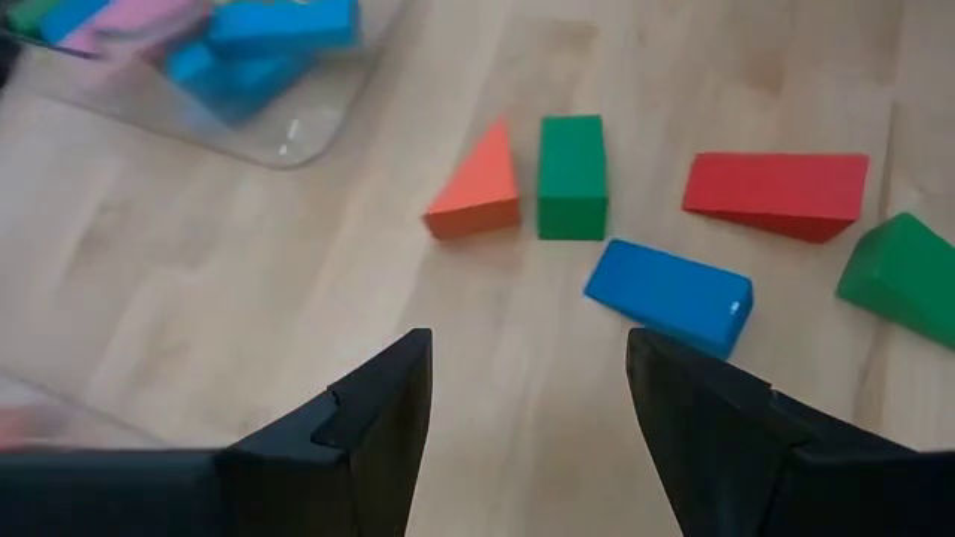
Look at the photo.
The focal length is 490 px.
If the blue block at (675, 293) were pushed directly toward the centre of the photo, which way would it move in the image, right or left? Answer: left
To pan the camera from the red block at (791, 194) toward the green block at (572, 172), which way should it not turn, right or left? Answer: right
If the red block at (791, 194) slides left in the image, does the sideways gap between it and the cyan block at (64, 24) get smaller? Answer: yes
If this photo were flipped upside down, would the cyan block at (64, 24) appear below the red block at (791, 194)? Answer: yes
In a mirrored copy of the camera image, which side of the cyan block at (64, 24) would the green block at (572, 172) appear on: left or right? Answer: left
